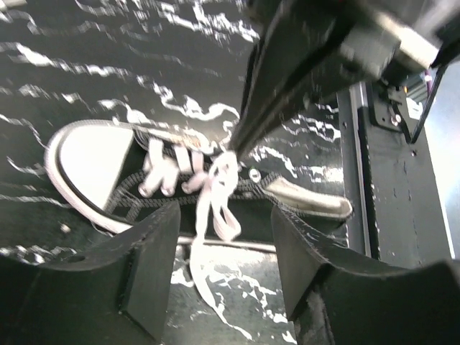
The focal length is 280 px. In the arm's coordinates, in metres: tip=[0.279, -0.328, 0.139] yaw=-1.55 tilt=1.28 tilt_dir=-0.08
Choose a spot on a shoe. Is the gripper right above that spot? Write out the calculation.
Shoe: pixel (117, 172)
Going straight down, the gripper lands at: (191, 240)
Offset right in the image ≈ -0.064 m
Offset up in the image ≈ 0.044 m
Image right, in the arm's axes = (cos(yaw), sin(yaw)) = (cos(-1.55), sin(-1.55)) = (0.021, -1.000)
Image up, in the arm's axes = (-sin(yaw), cos(yaw)) = (1.000, 0.021)
Move = offset right × image right + offset up × image up = -0.064 × (0.021, -1.000) + 0.044 × (1.000, 0.021) = (0.043, 0.065) m
Target = tip + move = (0.279, -0.328) + (0.043, 0.065) = (0.322, -0.263) m
Length of the move = √(0.043² + 0.065²) = 0.078 m
Lined up (within 0.02 m)? 0.078 ≥ 0.02, so no
